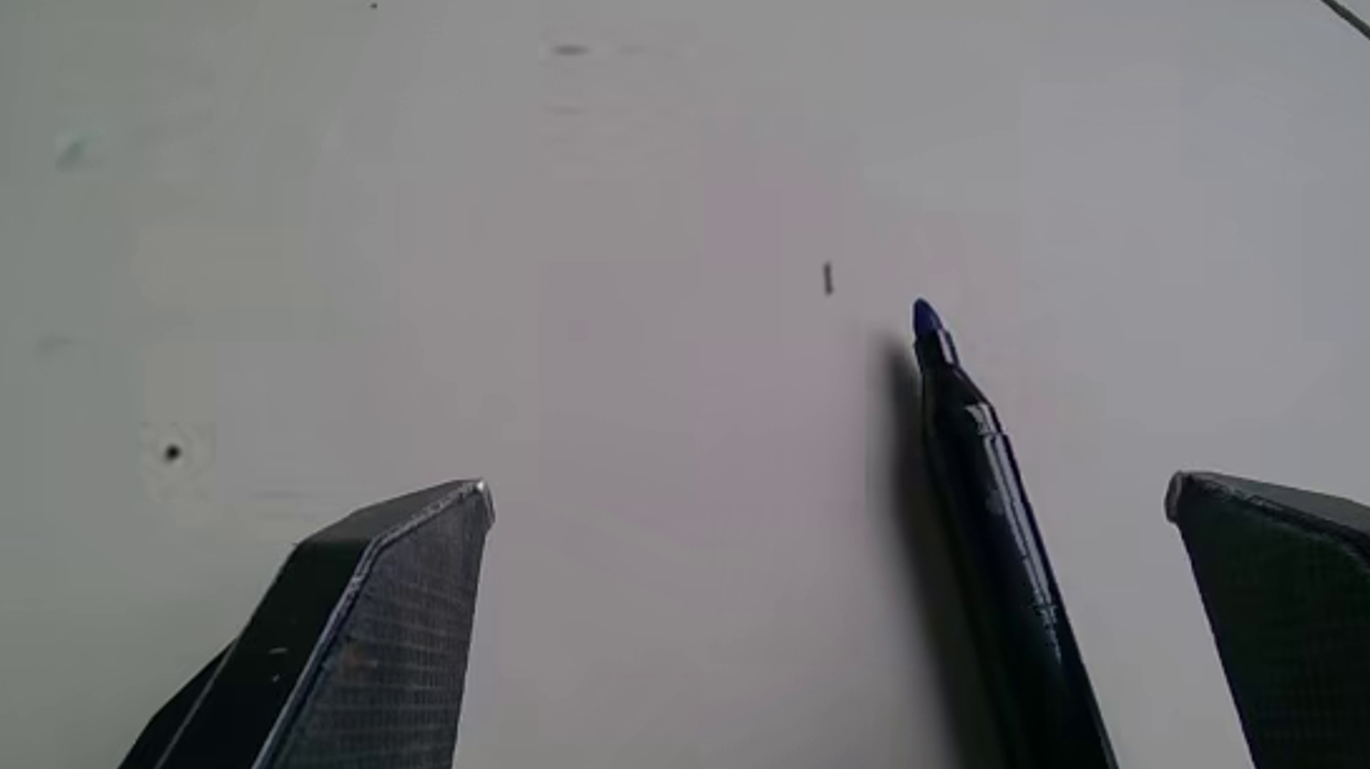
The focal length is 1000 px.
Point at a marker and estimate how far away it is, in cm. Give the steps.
Location: (1026, 614)
Opposite edges: (993, 706), (1086, 675)
Apparent span = sqrt((1086 - 993)^2 + (706 - 675)^2) = 98 px
True span ≈ 1.1 cm
Distance = focal length * true span / apparent span = 1000 * 1.1 / 98 = 11.2 cm
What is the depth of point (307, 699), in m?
0.062
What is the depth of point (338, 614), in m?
0.068
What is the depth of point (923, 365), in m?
0.134
